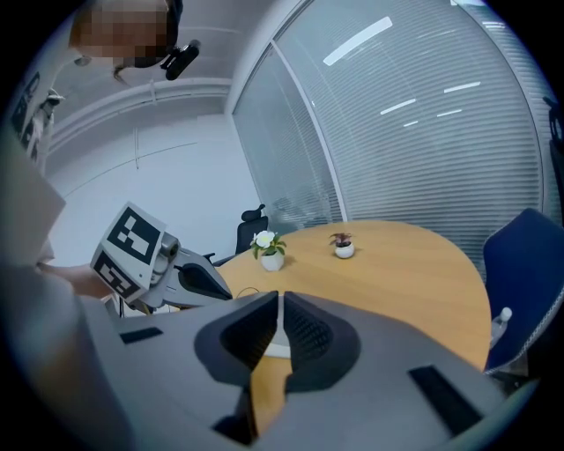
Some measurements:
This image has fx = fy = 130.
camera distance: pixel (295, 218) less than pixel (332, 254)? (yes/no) no
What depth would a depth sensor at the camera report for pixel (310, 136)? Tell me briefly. It's about 0.81 metres away.
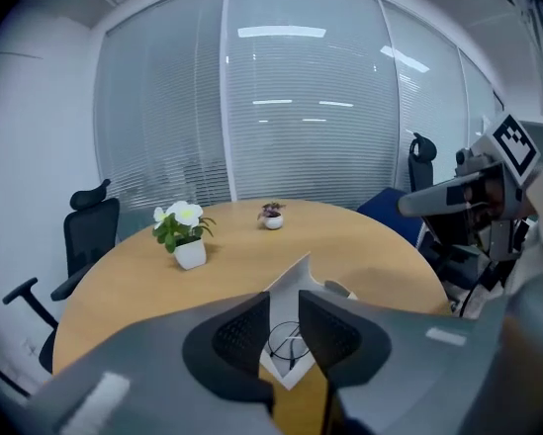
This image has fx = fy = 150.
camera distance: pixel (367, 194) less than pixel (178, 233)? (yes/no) no
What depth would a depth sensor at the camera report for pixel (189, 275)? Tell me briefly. It's about 0.30 metres away.
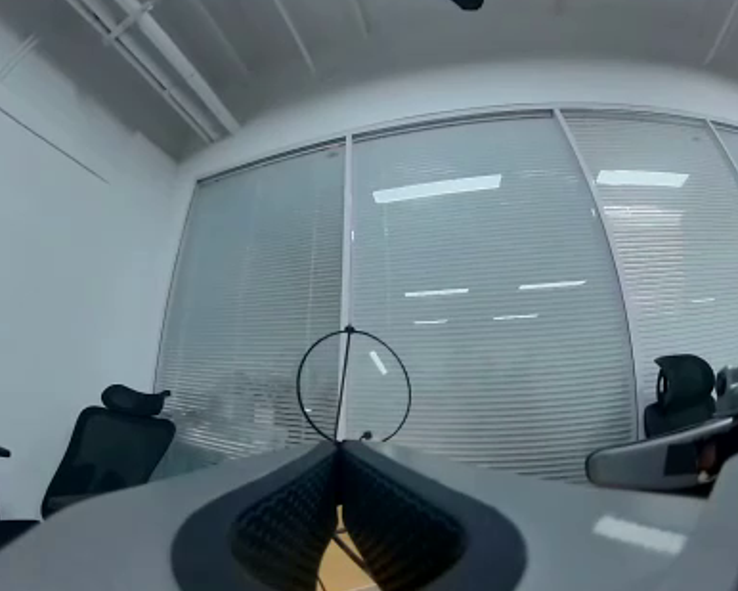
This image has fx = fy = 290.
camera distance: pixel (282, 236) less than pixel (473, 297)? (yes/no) no
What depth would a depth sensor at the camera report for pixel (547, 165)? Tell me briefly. It's about 1.20 metres away.
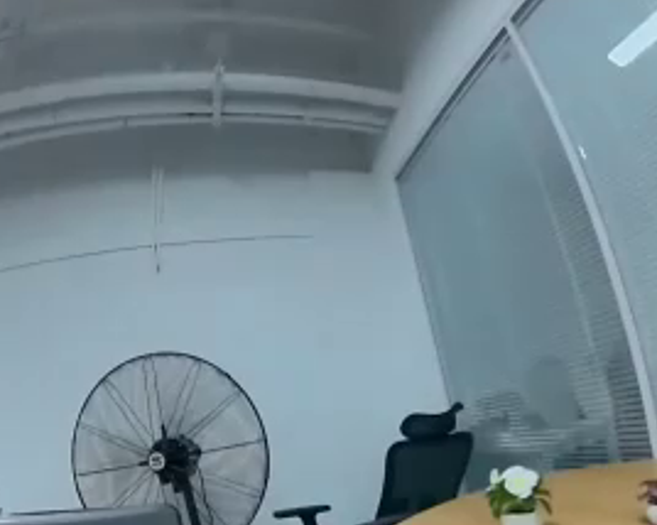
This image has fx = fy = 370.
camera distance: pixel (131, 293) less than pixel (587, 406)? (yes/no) no
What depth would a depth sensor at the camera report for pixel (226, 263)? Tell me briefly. It's about 2.09 metres away.
